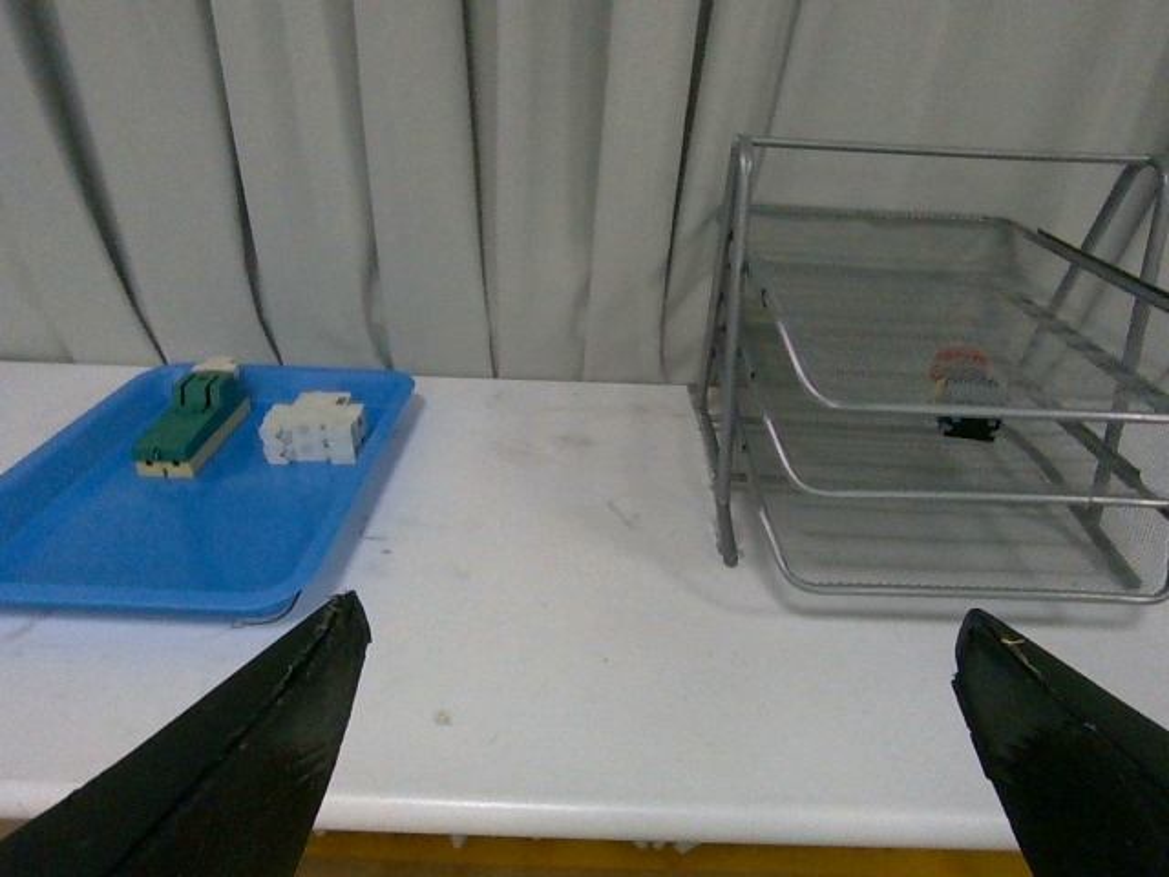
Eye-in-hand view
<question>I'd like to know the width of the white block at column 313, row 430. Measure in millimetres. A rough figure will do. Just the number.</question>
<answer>85</answer>
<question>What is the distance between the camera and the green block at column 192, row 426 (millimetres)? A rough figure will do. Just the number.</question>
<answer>598</answer>
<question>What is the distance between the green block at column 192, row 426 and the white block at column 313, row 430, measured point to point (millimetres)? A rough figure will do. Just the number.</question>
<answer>102</answer>
